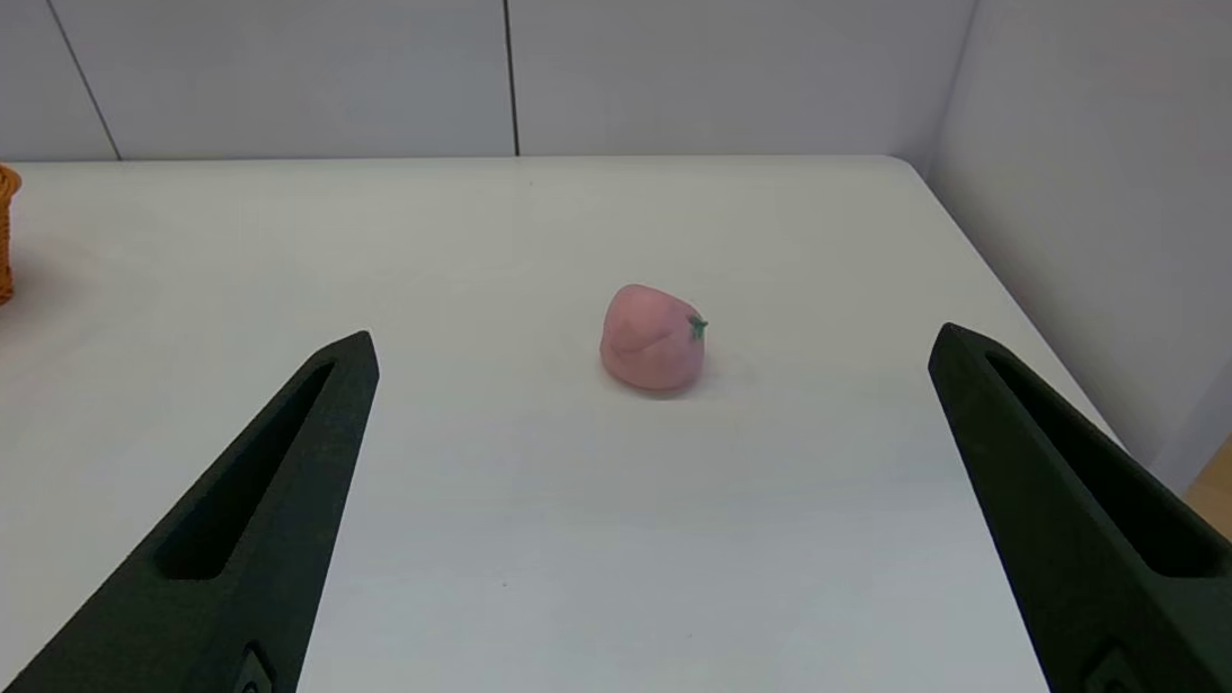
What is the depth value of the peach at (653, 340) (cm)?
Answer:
Approximately 37 cm.
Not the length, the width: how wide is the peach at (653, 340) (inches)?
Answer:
Approximately 2 in.
